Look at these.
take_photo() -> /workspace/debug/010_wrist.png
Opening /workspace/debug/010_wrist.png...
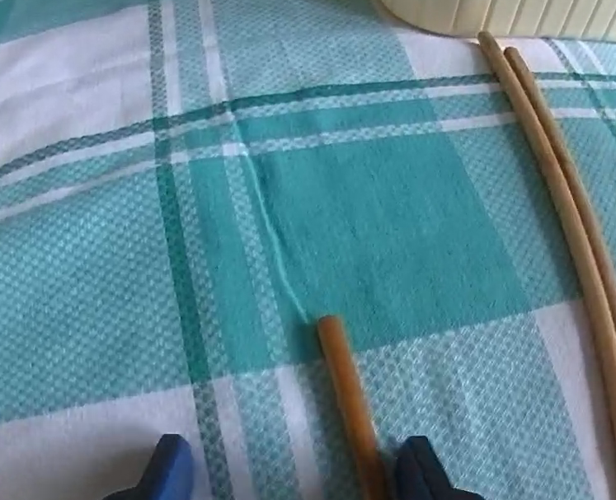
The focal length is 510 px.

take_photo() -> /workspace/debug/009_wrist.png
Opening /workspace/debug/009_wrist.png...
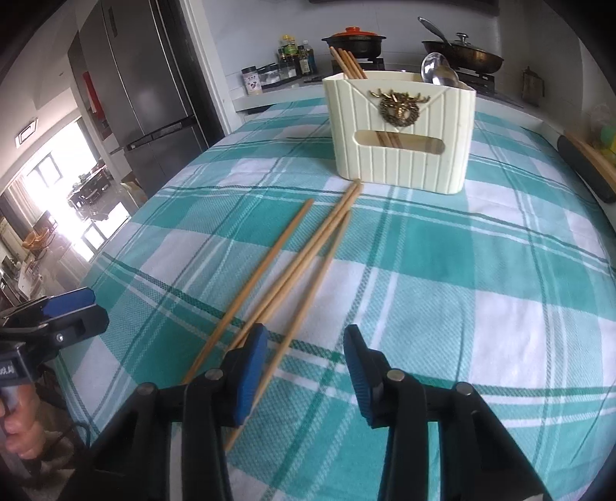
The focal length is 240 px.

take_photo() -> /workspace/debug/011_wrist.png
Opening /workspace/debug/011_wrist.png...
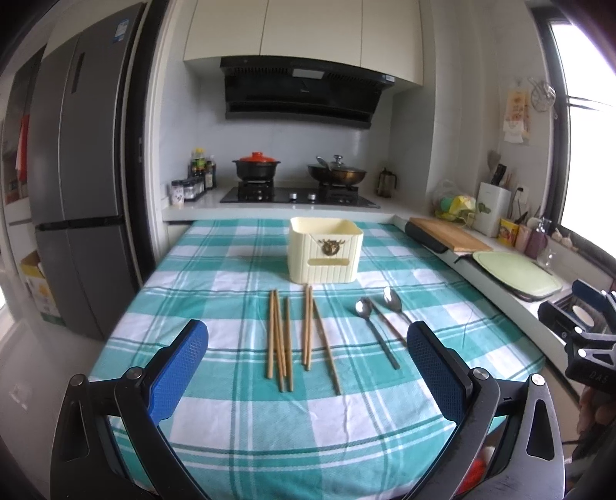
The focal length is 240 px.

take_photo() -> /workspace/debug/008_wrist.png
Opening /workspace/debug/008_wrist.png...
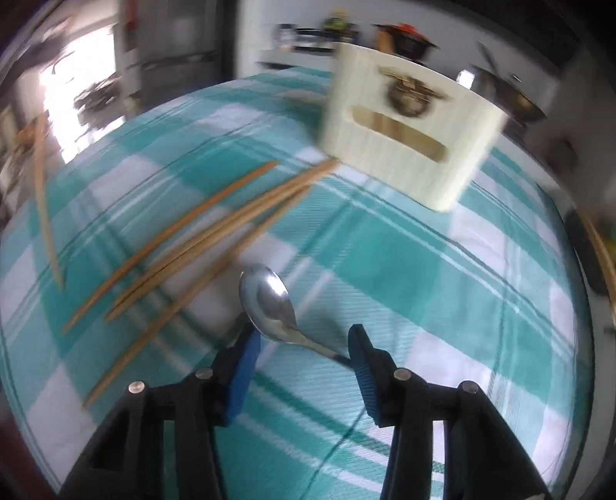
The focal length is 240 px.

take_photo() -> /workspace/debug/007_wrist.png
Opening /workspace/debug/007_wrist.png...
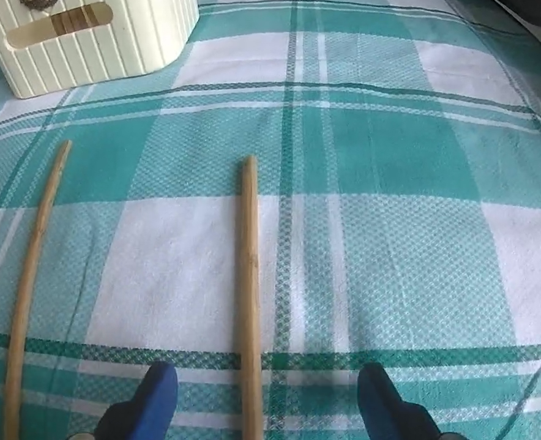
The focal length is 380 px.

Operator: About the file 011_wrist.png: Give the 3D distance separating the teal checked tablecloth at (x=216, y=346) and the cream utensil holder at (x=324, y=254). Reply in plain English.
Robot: Around 11.7 inches.
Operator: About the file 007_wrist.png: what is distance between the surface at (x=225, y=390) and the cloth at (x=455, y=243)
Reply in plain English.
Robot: I'd say 4.6 inches.
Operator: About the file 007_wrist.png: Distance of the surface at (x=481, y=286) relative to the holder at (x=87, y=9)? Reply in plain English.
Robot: 11.2 inches or so.
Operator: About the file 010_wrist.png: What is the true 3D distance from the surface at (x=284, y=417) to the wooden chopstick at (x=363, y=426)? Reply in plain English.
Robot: Estimated: 0.8 inches.
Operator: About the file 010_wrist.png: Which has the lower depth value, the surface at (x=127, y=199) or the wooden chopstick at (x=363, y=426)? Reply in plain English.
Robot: The closer one is the wooden chopstick at (x=363, y=426).
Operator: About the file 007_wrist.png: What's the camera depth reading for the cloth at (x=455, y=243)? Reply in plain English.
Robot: Around 6.1 inches.
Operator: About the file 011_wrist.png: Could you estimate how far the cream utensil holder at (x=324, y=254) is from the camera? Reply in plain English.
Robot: Looks like 20.7 inches.
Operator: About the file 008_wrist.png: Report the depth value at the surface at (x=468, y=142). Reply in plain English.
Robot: Its depth is about 5.4 inches.
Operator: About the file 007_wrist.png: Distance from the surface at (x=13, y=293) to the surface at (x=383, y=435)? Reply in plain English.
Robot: My estimate is 6.7 inches.
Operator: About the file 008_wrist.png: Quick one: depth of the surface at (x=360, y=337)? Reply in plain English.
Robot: Somewhere near 4.1 inches.
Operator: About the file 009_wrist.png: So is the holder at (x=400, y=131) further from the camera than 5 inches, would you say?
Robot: Yep.
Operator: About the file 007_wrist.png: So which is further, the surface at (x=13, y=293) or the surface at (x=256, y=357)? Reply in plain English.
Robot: The more distant is the surface at (x=13, y=293).
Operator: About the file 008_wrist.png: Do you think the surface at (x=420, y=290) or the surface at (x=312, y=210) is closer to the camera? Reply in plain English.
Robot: I'd say the surface at (x=420, y=290).
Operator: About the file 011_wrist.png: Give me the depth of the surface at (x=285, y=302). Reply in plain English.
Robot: It's about 18.9 inches away.
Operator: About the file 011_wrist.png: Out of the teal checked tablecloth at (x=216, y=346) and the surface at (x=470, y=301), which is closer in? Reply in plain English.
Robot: The teal checked tablecloth at (x=216, y=346) is nearer.
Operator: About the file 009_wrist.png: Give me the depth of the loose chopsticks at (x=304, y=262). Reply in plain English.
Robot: Its depth is about 7.8 inches.
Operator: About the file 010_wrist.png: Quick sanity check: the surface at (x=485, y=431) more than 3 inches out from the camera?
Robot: Yep.
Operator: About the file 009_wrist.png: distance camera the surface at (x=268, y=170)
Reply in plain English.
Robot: 12.9 inches from the camera.
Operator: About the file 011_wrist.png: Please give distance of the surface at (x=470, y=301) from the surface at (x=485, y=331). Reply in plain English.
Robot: I get 4.8 inches.
